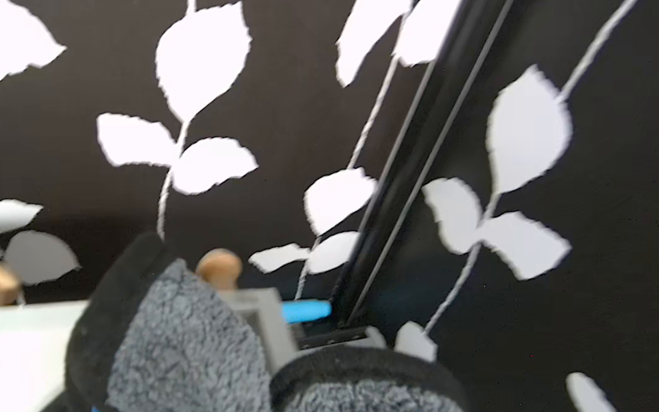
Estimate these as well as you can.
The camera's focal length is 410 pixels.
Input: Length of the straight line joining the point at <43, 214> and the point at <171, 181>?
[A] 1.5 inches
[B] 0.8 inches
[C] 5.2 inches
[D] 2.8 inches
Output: [C] 5.2 inches
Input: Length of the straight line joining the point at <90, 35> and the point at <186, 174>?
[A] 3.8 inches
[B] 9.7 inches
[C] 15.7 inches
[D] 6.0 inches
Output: [D] 6.0 inches
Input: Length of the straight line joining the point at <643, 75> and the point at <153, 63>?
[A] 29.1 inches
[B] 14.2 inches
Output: [B] 14.2 inches
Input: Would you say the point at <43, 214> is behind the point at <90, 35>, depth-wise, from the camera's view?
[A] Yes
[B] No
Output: [A] Yes
